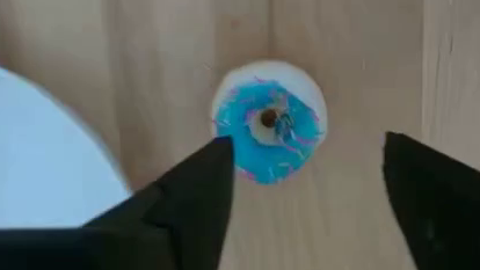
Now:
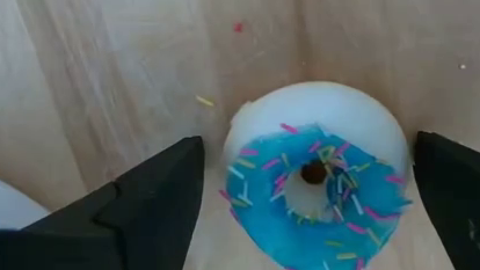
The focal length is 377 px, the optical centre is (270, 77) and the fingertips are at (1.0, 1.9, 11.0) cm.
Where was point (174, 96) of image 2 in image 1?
[188, 64]
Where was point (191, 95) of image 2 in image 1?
[199, 64]
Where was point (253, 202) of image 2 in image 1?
[231, 124]
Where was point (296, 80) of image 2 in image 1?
[264, 56]
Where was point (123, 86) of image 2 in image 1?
[157, 57]
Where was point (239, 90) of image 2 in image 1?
[228, 60]
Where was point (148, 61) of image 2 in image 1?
[176, 41]
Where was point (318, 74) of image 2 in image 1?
[277, 54]
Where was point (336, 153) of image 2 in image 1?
[283, 98]
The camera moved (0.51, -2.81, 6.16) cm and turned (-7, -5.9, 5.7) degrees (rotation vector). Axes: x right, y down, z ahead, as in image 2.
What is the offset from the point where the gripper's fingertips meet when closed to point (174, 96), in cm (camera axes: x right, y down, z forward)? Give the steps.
In image 1: (188, 64)
Lens distortion: small
With the camera's turn undone = (188, 64) rotated by (7, 5.9, -5.7) degrees = (224, 24)
Shift in y = 24 - 96 = -72 px
Pixels from centre = 24 - 77 = -53 px
Depth = (focal length * move down - pixels from centre * move ahead) / shift = (377 * (-2.81) - (-53) * 6.16) / (-72) = (-1059.37 - (-326.48)) / (-72) = -732.89 / (-72) = 10.2 cm
Right of the camera = (x - centre x) * depth / focal length = (174 - 270) * 10.2 / 377 = -2.6 cm
Down from the camera = (y - centre y) * depth / focal length = (96 - 77) * 10.2 / 377 = 0.5 cm
From the fingertips = (right, down, depth) - fingertips = (-2.6, 0.5, 10.2) - (1.0, 1.9, 11.0) = (-3.6, -1.4, -0.8) cm
Would closing now pinch that exact spot? maybe
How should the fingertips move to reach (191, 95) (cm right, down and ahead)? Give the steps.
In image 1: (199, 64)
Lens distortion: small
With the camera's turn undone = (199, 64) rotated by (7, 5.9, -5.7) degrees = (235, 23)
Shift in y = 23 - 95 = -72 px
Pixels from centre = 23 - 77 = -54 px
Depth = (focal length * move down - pixels from centre * move ahead) / shift = (377 * (-2.81) - (-54) * 6.16) / (-72) = (-1059.37 - (-332.64)) / (-72) = -726.73 / (-72) = 10.1 cm
Right of the camera = (x - centre x) * depth / focal length = (191 - 270) * 10.1 / 377 = -2.1 cm
Down from the camera = (y - centre y) * depth / focal length = (95 - 77) * 10.1 / 377 = 0.5 cm
From the fingertips = (right, down, depth) - fingertips = (-2.1, 0.5, 10.1) - (1.0, 1.9, 11.0) = (-3.1, -1.4, -0.9) cm
Would closing now pinch that exact spot? maybe
